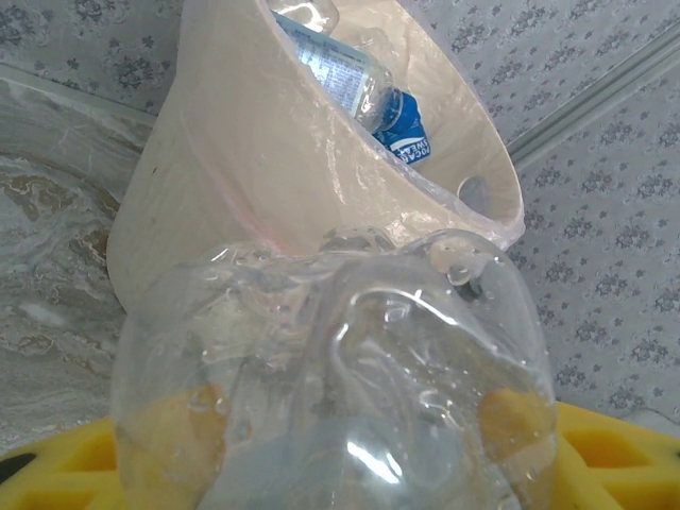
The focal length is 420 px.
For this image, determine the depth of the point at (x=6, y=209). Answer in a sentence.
The point at (x=6, y=209) is at a depth of 357 mm.
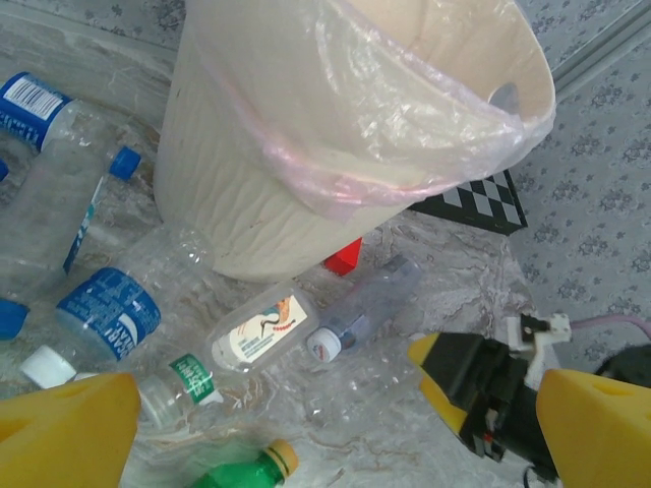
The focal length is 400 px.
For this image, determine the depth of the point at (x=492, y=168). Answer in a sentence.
The point at (x=492, y=168) is at a depth of 234 mm.
